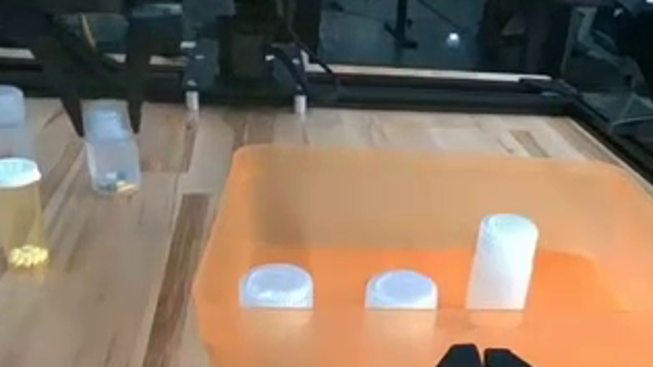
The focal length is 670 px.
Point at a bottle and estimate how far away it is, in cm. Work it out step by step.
Location: (112, 148)
Endpoints: (106, 101), (117, 194)
Apparent span = √((117 - 106)² + (194 - 101)²) = 94 px
True span ≈ 6.8 cm
Depth = focal length × true span / apparent span = 670 × 6.8 / 94 = 48.5 cm
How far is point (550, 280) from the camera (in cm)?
44.4
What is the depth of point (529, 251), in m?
0.371
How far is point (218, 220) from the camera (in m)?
0.342
